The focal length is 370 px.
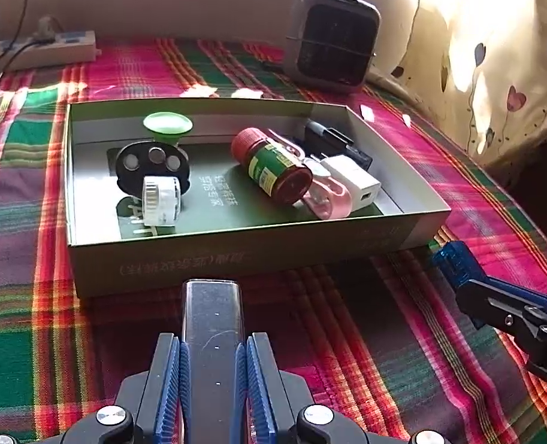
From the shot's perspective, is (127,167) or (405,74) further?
(405,74)

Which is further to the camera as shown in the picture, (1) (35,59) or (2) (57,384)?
(1) (35,59)

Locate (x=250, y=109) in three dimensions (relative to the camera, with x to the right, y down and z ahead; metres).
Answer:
(-0.016, -0.092, 0.292)

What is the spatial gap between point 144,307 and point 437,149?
404 mm

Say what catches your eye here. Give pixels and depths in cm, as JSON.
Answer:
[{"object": "white charger cube", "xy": [354, 184], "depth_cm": 25.5}, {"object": "red-capped bottle", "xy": [274, 166], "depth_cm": 23.2}, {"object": "slim rectangular dark metal bar", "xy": [212, 370], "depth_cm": 10.3}, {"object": "shallow green cardboard tray", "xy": [151, 262], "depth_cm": 15.6}]

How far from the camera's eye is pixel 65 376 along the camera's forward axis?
12.6 cm

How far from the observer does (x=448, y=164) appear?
40.5cm

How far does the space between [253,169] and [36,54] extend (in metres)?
0.334

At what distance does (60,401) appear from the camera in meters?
0.117

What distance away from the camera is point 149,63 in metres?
0.416

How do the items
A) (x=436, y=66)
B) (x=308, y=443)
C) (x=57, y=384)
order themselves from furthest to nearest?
(x=436, y=66)
(x=57, y=384)
(x=308, y=443)

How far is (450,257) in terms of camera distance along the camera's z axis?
203 millimetres

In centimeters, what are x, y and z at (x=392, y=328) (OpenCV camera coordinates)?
(6.9, 5.9, 19.7)

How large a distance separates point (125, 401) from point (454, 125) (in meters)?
0.684

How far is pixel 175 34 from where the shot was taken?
0.526m

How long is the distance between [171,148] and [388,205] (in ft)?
0.565

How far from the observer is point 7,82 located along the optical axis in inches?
12.30

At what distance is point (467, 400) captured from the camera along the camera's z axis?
6.68 inches
